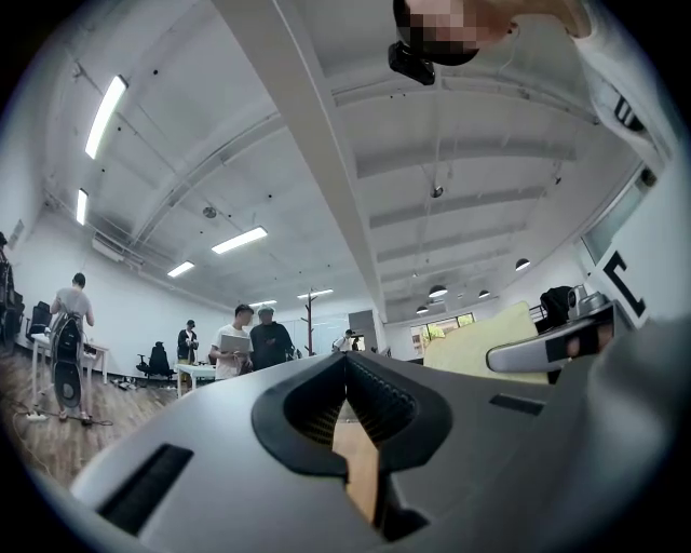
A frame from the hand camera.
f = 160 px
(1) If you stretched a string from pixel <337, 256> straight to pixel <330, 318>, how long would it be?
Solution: About 2.48 m apart.
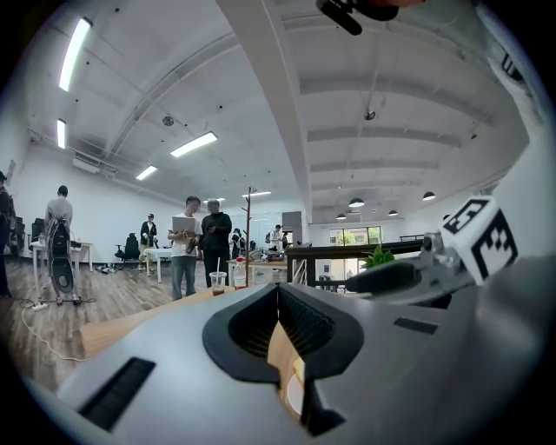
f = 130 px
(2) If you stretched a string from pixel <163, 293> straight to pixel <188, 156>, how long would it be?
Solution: About 3.99 m apart.
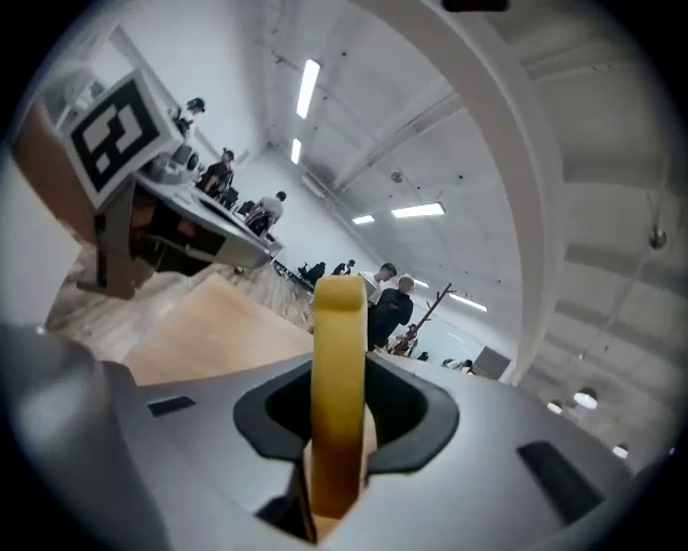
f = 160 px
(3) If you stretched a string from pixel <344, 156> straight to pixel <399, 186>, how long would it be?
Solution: About 1.57 m apart.
